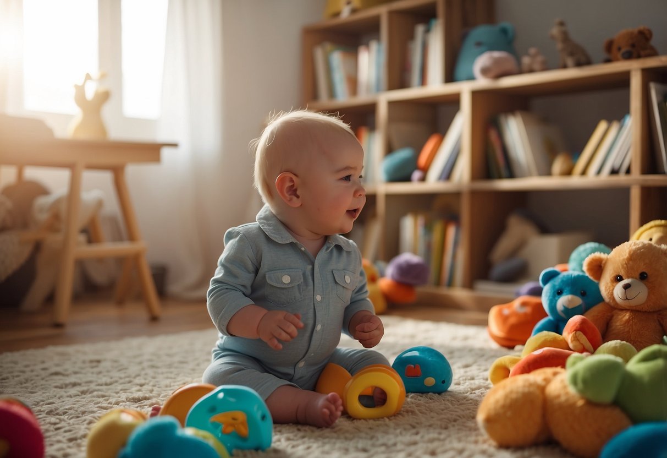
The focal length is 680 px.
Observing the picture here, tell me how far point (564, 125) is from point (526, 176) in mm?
311

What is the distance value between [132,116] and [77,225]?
0.82 meters

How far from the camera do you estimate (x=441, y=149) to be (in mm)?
2326

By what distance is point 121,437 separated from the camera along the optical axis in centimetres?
72

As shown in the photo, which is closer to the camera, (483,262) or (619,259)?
(619,259)

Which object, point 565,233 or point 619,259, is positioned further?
point 565,233

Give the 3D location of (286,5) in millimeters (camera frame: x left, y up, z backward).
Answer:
(195, 931, -2844)

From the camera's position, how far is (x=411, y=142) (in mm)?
2504

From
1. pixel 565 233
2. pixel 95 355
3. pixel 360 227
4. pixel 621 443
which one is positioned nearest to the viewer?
pixel 621 443

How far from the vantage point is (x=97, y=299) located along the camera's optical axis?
2.41 meters

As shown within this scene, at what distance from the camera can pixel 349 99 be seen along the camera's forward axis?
2.57 m

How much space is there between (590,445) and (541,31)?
188 cm

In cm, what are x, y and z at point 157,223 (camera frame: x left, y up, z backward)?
(67, 2, -259)

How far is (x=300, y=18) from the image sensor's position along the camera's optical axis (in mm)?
2889

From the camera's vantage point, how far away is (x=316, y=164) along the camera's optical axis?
1.03 meters

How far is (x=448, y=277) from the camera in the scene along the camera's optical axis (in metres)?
2.30

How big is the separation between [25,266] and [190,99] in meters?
0.85

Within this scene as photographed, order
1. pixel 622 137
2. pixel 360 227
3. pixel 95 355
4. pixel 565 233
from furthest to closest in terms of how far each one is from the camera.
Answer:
pixel 360 227 → pixel 565 233 → pixel 622 137 → pixel 95 355

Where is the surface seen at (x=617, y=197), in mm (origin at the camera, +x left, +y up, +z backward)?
(-904, 99, -2170)

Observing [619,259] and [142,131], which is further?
[142,131]

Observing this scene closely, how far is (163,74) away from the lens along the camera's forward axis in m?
2.53

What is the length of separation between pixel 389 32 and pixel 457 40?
0.86 feet

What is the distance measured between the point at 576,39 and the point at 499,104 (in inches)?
12.5
